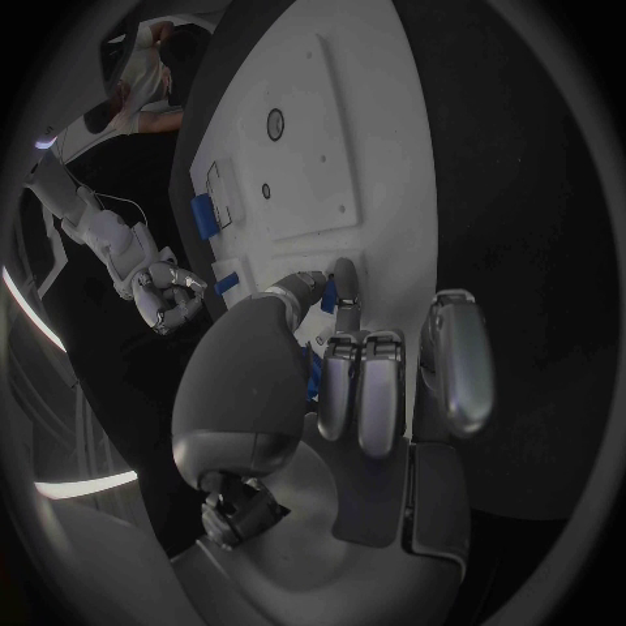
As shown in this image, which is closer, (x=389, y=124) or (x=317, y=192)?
(x=389, y=124)

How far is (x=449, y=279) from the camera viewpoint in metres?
0.094

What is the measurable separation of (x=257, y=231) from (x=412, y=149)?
17.1cm

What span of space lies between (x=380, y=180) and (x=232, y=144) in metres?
0.177

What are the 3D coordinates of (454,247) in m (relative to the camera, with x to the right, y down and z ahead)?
(0.084, -0.032, 0.085)

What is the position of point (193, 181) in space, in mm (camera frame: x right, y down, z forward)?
(-239, -206, 261)

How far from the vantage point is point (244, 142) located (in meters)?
0.135

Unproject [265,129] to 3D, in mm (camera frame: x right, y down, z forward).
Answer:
(-43, -125, 116)

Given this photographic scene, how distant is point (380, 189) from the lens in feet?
0.316

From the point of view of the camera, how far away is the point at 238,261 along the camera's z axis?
0.760 ft

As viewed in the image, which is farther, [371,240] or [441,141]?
[371,240]

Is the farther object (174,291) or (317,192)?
(174,291)

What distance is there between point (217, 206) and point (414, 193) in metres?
0.243

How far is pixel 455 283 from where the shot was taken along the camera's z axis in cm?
9.2

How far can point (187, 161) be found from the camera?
266 millimetres

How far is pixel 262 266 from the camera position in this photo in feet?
0.708

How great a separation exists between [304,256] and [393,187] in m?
0.085

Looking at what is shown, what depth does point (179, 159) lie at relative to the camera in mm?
293

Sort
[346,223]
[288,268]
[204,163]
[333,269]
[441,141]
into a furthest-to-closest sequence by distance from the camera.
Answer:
[204,163] > [288,268] > [333,269] > [346,223] > [441,141]

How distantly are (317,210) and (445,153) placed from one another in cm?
9.1

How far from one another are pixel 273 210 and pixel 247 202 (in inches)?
2.34

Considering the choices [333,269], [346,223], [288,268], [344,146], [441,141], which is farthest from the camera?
[288,268]

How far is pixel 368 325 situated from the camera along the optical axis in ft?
0.485
